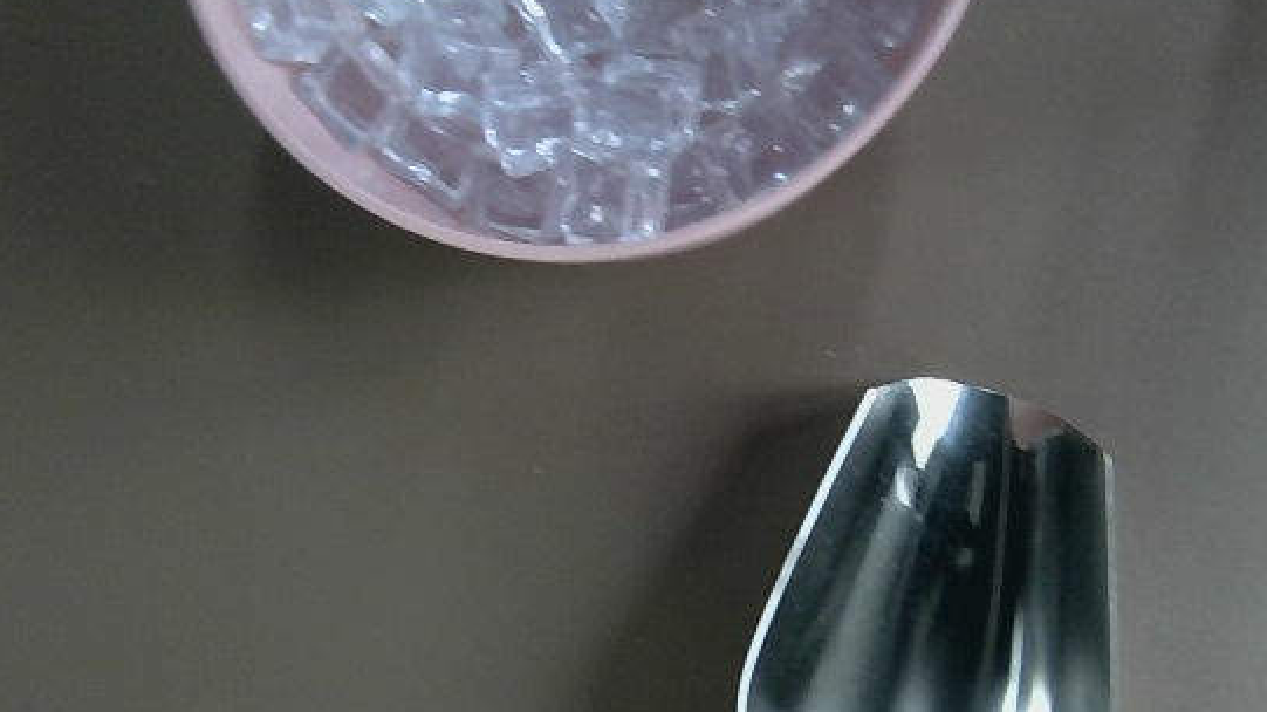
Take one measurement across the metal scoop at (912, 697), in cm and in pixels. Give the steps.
Physical size ≈ 10.0 cm
Edge pixels: (738, 697), (1111, 697)
Size in pixels = 1111 − 738 = 373 px
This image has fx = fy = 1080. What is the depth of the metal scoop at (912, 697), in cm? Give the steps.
Distance = focal length × physical size / size in pixels = 1080 × 10.0 / 373 = 29.0 cm
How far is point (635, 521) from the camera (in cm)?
33.7
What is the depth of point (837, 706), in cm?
30.4
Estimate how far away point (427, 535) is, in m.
0.346
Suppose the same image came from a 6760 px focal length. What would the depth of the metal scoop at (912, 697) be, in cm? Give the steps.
Distance = focal length × physical size / size in pixels = 6760 × 10.0 / 373 = 181.2 cm
